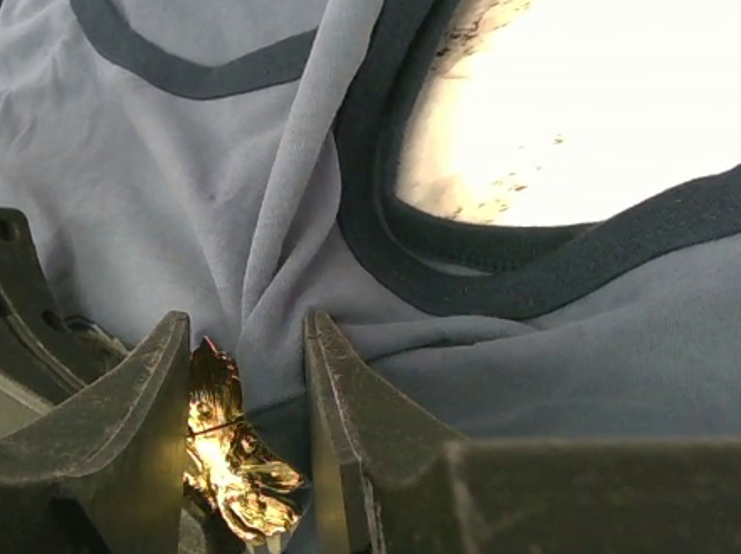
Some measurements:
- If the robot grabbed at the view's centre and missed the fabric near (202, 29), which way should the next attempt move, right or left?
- Left
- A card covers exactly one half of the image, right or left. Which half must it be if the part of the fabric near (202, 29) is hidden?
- Left
